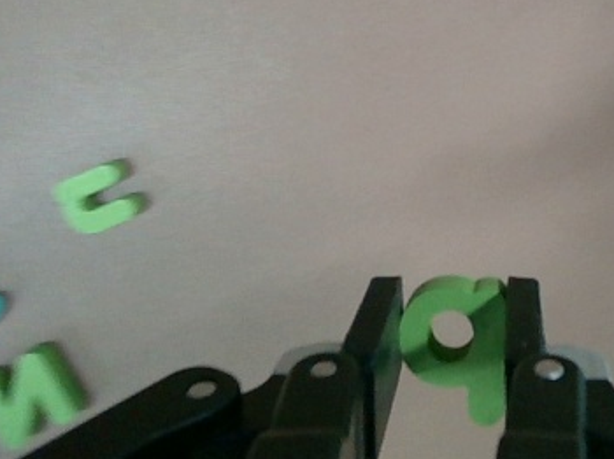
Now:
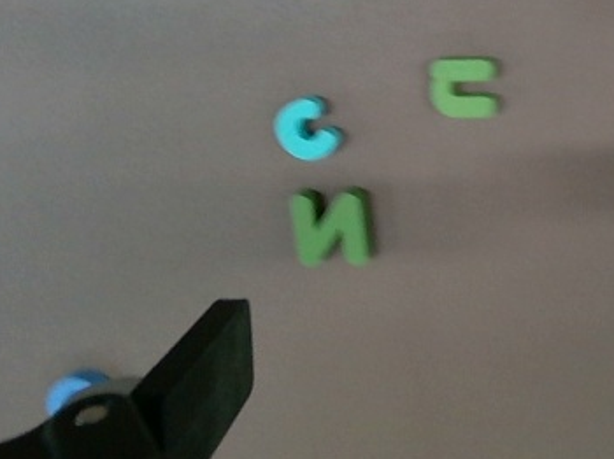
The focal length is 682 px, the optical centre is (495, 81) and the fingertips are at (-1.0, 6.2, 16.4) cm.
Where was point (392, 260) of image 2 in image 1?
[108, 399]
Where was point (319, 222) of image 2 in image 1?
[9, 397]
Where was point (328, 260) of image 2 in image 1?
[37, 431]
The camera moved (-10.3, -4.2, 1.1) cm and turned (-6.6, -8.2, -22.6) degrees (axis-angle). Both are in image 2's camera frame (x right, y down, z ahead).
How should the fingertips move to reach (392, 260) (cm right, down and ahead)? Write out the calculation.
Match in image 1: (108, 399)
Lens distortion: small
With the camera's turn undone = (108, 399) rotated by (6.6, 8.2, 22.6) degrees = (170, 156)
Disparity in x = 170 - 392 = -222 px
Pixels from centre = 170 - 495 = -325 px
Depth = (focal length · move right - pixels from centre · move ahead) / disparity = (682 · (-10.3) - (-325) · 1.1) / (-222) = (-7024.6 - (-357.5)) / (-222) = -6667.1 / (-222) = 30.0 cm
Right of the camera = (x - centre x) · depth / focal length = (392 - 495) · 30.0 / 682 = -4.5 cm
Down from the camera = (y - centre y) · depth / focal length = (260 - 81) · 30.0 / 682 = 7.9 cm
From the fingertips = (right, down, depth) - fingertips = (-4.5, 7.9, 30.0) - (-1.0, 6.2, 16.4) = (-3.5, 1.7, 13.6) cm
Between the fingers? no
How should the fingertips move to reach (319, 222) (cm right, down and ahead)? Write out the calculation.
Match in image 1: (9, 397)
Lens distortion: small
With the camera's turn undone = (9, 397) rotated by (6.6, 8.2, 22.6) degrees = (95, 119)
Disparity in x = 95 - 319 = -224 px
Pixels from centre = 95 - 495 = -400 px
Depth = (focal length · move right - pixels from centre · move ahead) / disparity = (682 · (-10.3) - (-400) · 1.1) / (-224) = (-7024.6 - (-440)) / (-224) = -6584.6 / (-224) = 29.4 cm
Right of the camera = (x - centre x) · depth / focal length = (319 - 495) · 29.4 / 682 = -7.6 cm
Down from the camera = (y - centre y) · depth / focal length = (222 - 81) · 29.4 / 682 = 6.1 cm
From the fingertips = (right, down, depth) - fingertips = (-7.6, 6.1, 29.4) - (-1.0, 6.2, 16.4) = (-6.6, -0.1, 13.0) cm
Between the fingers? no
